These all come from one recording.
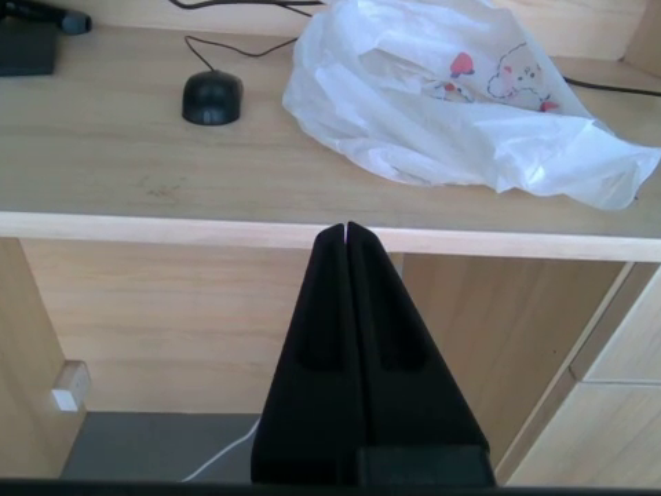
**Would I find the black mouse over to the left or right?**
Left.

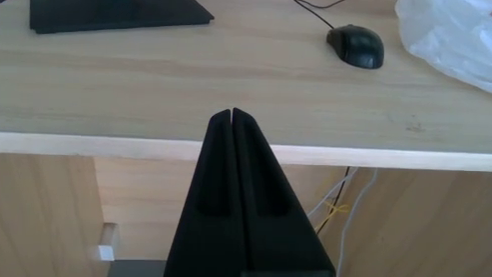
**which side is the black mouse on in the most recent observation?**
Right.

